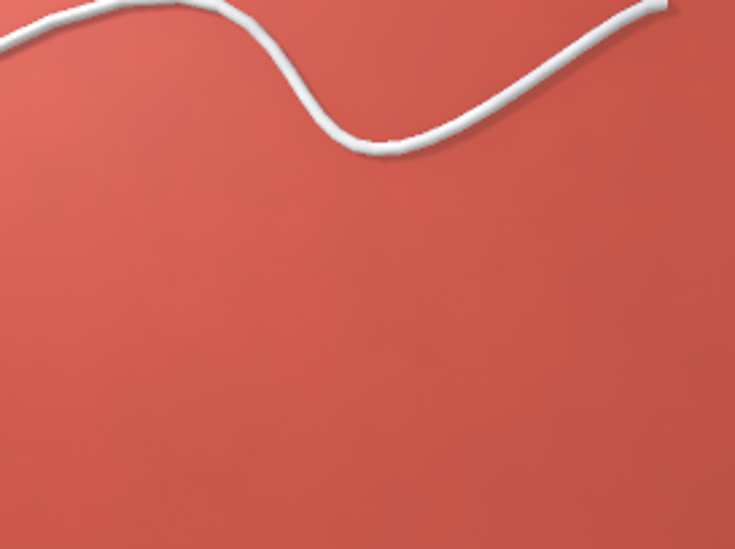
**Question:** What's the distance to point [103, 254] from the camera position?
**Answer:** 40.8 centimeters

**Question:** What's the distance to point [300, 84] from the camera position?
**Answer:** 39.9 centimeters

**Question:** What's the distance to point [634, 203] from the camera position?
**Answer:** 39.4 centimeters

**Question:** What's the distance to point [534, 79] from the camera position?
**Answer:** 39.3 centimeters

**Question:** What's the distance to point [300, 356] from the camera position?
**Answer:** 40.1 centimeters

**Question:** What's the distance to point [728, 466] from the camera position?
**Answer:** 38.8 centimeters

